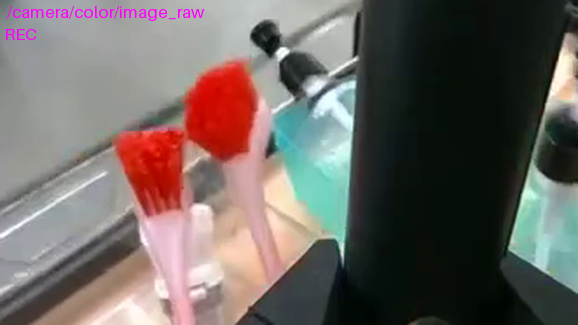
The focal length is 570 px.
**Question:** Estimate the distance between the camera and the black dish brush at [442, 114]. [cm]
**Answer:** 7.0

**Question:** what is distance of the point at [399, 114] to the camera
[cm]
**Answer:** 7.3

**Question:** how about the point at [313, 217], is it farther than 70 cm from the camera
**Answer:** No.

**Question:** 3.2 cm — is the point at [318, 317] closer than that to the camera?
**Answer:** No.

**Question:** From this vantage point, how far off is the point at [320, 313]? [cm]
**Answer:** 7.5

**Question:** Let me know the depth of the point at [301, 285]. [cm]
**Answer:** 8.6

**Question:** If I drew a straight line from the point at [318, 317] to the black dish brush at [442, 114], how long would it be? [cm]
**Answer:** 3.1

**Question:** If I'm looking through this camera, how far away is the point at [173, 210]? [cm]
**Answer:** 29.9

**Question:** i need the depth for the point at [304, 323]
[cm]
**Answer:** 7.3

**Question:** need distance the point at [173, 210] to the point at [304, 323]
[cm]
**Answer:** 23.4

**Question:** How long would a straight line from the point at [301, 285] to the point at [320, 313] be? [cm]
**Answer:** 1.0

